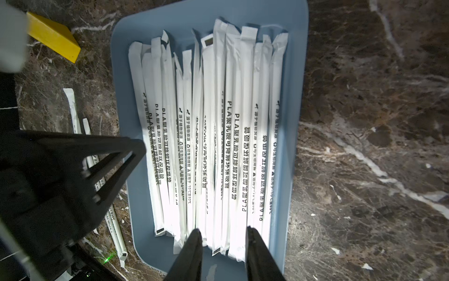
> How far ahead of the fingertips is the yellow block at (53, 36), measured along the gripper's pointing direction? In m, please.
0.198 m.
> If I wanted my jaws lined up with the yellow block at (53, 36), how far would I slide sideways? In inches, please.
Left: 9.5 in.
